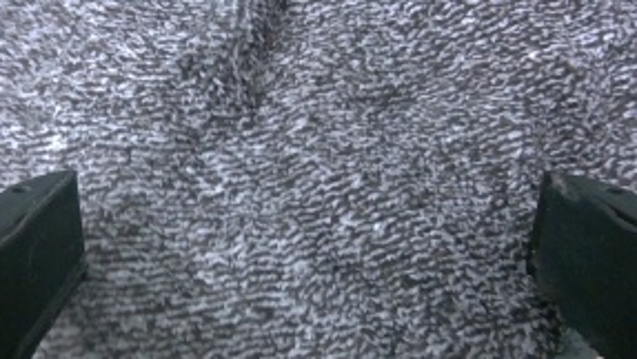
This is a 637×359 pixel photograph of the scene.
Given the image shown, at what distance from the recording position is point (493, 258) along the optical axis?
0.095 m

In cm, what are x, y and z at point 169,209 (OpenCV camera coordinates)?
(-3.1, 0.6, 9.8)

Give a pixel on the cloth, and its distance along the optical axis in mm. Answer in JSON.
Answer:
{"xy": [291, 114], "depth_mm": 117}

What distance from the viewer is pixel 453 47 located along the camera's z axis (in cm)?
12.4

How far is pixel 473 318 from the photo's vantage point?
0.102 m

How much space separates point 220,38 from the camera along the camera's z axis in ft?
0.386

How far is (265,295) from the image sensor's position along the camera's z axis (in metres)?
0.104

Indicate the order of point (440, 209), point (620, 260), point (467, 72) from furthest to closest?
point (467, 72) > point (440, 209) > point (620, 260)

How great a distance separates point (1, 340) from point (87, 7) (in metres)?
0.097

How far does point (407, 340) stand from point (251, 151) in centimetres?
5.3

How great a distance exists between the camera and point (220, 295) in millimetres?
94

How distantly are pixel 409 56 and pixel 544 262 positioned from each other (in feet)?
0.192

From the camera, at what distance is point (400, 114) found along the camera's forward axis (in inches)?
4.10

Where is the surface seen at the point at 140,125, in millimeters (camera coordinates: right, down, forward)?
(-43, -13, 112)

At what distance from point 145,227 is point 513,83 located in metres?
0.091

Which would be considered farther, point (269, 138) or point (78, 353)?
point (269, 138)

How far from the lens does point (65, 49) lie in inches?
4.70

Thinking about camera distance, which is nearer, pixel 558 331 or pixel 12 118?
pixel 558 331
